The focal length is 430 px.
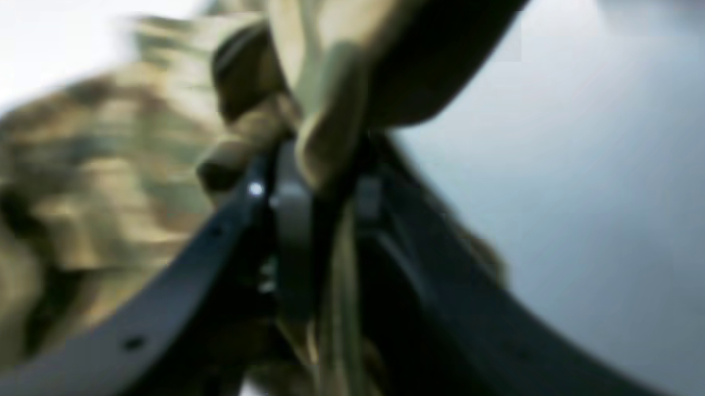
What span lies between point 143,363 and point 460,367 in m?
0.040

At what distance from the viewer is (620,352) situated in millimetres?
183

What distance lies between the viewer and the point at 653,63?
0.180m

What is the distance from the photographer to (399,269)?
0.247ft

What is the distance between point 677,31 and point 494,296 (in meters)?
0.170

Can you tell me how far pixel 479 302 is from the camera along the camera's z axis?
0.222 feet

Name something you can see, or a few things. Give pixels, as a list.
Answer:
- t-shirt [10, 226]

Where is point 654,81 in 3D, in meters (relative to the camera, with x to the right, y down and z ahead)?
(0.119, -0.047, 0.180)

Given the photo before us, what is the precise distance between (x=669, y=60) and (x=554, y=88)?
0.136 ft

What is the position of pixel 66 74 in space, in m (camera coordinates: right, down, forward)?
(-0.187, -0.081, 0.269)

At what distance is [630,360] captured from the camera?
0.182m

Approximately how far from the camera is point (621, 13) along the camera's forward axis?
0.184 metres

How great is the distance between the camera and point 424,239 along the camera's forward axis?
0.081 metres

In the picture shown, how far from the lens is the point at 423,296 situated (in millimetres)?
67
